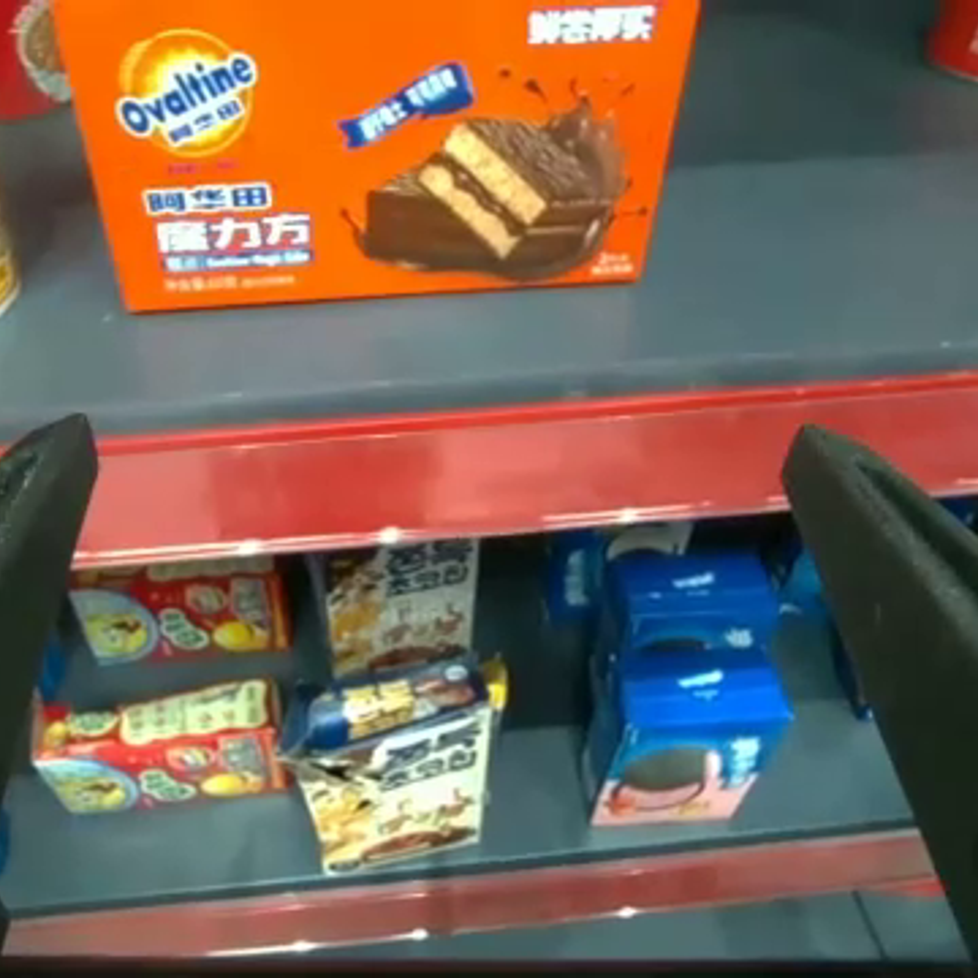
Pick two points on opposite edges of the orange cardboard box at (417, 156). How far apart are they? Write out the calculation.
Actual size ≈ 17.4 cm
Edge pixels: (88, 156), (666, 156)
Size in the image = 666 − 88 = 578 px
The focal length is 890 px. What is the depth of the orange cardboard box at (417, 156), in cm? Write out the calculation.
Depth = focal length × actual size ÷ size in the image = 890 × 17.4 ÷ 578 = 26.8 cm
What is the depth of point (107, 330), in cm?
29.4
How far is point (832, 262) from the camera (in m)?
0.317
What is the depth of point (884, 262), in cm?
31.8
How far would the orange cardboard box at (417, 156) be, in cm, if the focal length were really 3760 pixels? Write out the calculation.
Depth = focal length × actual size ÷ size in the image = 3760 × 17.4 ÷ 578 = 113.2 cm
